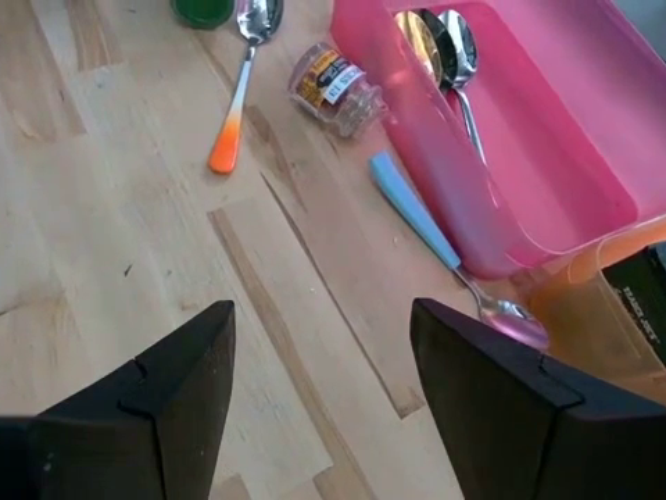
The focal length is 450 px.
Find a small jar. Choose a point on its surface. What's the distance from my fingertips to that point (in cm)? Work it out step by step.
Where the fingertips would meet: at (334, 324), depth ≈ 10.9 cm
Small jar: at (330, 89), depth ≈ 28.3 cm
Ahead = object depth − fingertip depth = 28.3 − 10.9 = 17.4 cm
Right of the fingertips ≈ 1.5 cm
Down from the fingertips ≈ -11.7 cm
Total distance = √(ahead² + right² + down²) = √(17.4² + 1.5² + (-11.7)²) = 21.0 cm
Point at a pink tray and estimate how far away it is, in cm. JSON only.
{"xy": [608, 150], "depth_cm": 35.7}
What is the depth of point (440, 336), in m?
0.10
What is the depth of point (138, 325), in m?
0.24
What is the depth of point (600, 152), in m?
0.35
